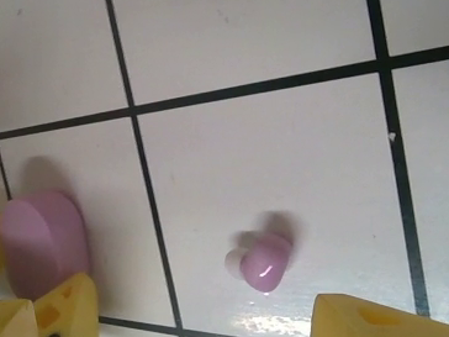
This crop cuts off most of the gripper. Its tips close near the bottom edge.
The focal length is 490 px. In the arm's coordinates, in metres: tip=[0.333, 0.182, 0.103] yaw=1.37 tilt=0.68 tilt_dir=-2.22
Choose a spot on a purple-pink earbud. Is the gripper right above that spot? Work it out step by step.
Purple-pink earbud: at (264, 262)
Spot straight below the gripper: (327, 200)
Offset right in the picture ≈ -0.018 m
Offset up in the picture ≈ -0.023 m
Picture right, in the arm's axes = (cos(yaw), sin(yaw)) = (cos(1.37), sin(1.37)) = (0.199, 0.980)
Picture up, in the arm's axes = (-sin(yaw), cos(yaw)) = (-0.980, 0.199)
Move = offset right × picture right + offset up × picture up = -0.018 × (0.199, 0.980) + (-0.023) × (-0.980, 0.199) = (0.019, -0.022) m
New position = tip + move = (0.333, 0.182) + (0.019, -0.022) = (0.352, 0.160) m
Distance to move = √(0.019² + (-0.022)²) = 0.029 m
Lined up (within 0.02 m)? 0.029 ≥ 0.02, so no
